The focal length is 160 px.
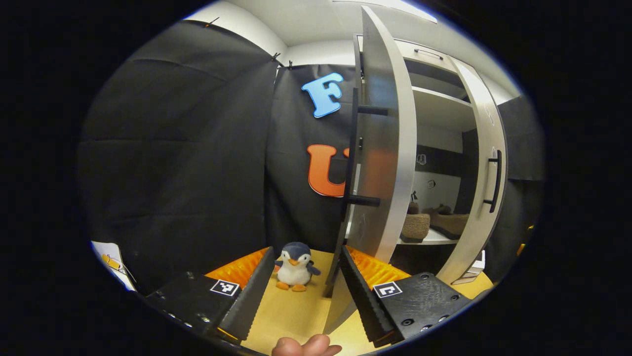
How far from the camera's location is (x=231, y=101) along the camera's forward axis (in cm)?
55.1

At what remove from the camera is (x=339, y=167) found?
2.719 ft

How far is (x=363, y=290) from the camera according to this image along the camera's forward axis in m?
0.07

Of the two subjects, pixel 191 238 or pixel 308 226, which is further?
pixel 308 226

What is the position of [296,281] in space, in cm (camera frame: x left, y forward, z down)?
(6.2, 44.4, 39.8)

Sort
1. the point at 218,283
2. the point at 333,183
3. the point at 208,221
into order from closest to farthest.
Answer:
1. the point at 218,283
2. the point at 208,221
3. the point at 333,183

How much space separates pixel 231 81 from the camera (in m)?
0.51

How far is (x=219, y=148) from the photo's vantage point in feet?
1.81

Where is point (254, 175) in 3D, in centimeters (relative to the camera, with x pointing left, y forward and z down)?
(30.5, 75.7, -3.1)

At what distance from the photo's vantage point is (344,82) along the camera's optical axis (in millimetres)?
792

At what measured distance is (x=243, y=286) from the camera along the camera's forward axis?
0.231 ft

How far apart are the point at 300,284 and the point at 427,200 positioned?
632mm

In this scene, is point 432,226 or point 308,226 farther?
point 308,226

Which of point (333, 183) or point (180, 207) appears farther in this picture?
point (333, 183)

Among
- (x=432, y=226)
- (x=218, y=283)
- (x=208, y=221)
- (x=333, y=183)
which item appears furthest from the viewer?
(x=333, y=183)

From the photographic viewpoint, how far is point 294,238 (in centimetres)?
95.1

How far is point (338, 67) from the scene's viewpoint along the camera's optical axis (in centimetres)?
80.5

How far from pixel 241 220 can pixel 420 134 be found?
0.94 meters

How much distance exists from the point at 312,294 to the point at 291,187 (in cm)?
64.2

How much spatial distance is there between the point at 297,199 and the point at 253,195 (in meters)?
0.27

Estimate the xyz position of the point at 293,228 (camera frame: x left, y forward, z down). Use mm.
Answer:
(138, 950, 344)

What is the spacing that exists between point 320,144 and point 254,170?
38.7cm

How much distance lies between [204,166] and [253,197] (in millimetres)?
324
